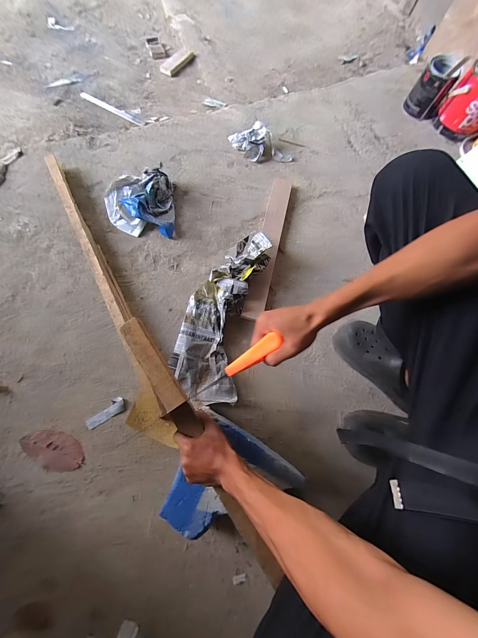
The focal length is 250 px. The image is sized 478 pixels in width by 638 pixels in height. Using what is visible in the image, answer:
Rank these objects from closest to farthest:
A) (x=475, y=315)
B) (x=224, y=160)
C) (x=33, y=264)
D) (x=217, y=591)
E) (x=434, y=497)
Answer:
(x=434, y=497)
(x=475, y=315)
(x=217, y=591)
(x=33, y=264)
(x=224, y=160)

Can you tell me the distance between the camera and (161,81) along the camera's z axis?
943 millimetres

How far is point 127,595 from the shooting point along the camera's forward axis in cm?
46.9

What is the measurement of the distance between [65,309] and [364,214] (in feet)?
2.946

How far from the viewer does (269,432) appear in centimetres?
58.2

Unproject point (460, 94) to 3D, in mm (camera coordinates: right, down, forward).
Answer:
(729, -742, 863)

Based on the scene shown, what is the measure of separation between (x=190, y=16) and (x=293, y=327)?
153.3 cm

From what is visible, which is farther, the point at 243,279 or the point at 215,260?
the point at 215,260

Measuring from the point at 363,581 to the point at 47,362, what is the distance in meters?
0.684

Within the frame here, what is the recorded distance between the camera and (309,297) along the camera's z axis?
27.83 inches

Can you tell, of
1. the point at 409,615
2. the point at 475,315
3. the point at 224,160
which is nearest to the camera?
the point at 409,615

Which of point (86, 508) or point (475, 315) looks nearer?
point (475, 315)

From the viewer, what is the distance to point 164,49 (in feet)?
3.227

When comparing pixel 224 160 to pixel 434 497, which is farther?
pixel 224 160

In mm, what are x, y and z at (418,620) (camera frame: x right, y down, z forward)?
(126, 212, 181)

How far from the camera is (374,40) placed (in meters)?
1.213

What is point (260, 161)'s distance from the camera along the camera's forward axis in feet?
2.732

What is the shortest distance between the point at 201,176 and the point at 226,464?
0.798 m

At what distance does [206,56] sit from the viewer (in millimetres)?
980

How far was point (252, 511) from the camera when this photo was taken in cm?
33.0

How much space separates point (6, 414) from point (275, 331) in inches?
25.21

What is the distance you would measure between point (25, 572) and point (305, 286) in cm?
87.6

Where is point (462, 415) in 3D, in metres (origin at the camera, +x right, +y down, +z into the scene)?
(0.293, 0.127, 0.342)
